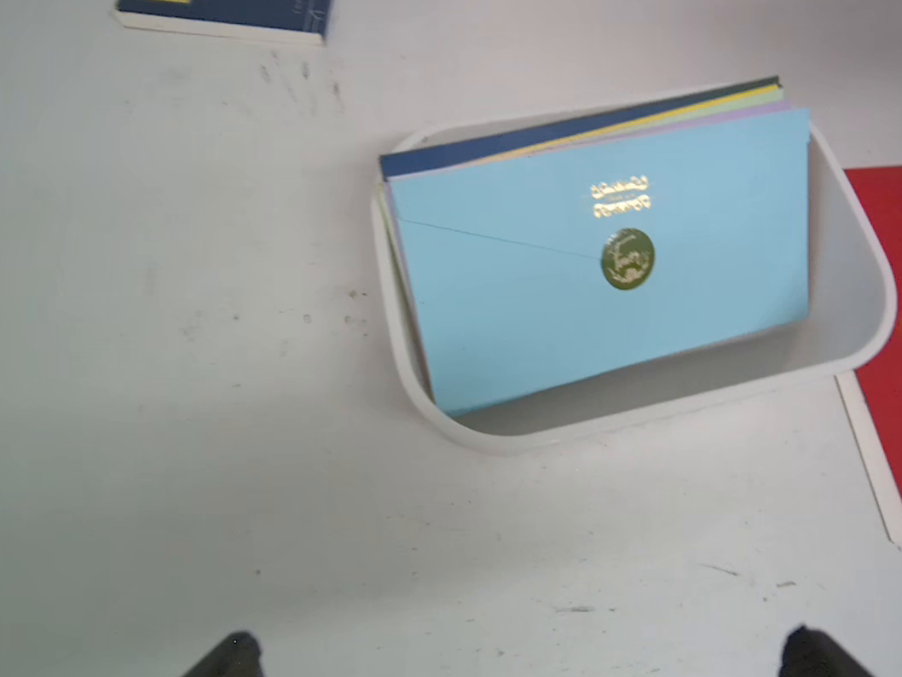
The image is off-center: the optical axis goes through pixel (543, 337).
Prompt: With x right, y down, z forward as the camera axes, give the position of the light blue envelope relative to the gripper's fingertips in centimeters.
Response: (2.5, -8.5, 18.4)

